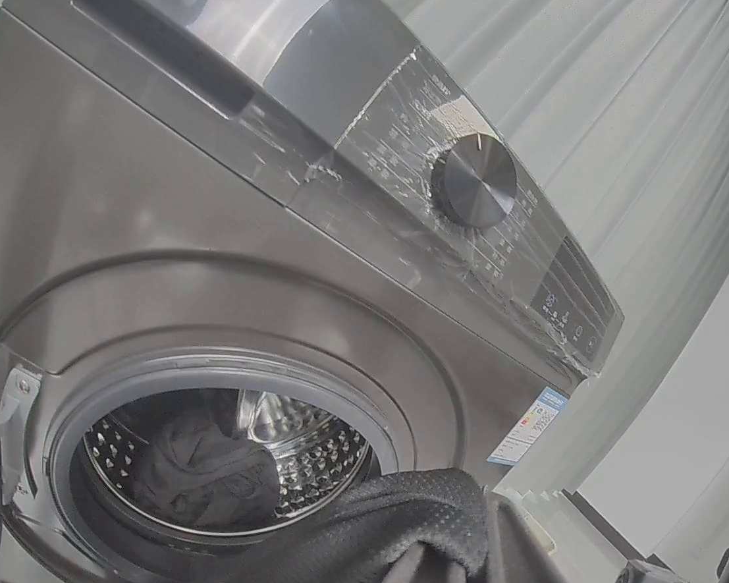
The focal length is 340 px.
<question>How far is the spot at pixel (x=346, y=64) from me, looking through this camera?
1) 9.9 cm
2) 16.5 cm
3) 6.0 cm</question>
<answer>2</answer>
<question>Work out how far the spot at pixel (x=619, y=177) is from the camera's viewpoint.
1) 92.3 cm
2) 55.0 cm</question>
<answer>1</answer>
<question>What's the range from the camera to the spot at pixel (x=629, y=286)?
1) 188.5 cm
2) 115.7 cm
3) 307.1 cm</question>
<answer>2</answer>
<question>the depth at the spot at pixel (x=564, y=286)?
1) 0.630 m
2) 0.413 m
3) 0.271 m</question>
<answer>3</answer>
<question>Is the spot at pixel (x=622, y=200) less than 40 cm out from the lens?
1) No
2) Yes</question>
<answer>1</answer>
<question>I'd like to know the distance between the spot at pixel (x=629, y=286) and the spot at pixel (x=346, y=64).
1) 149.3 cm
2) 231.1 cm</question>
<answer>1</answer>
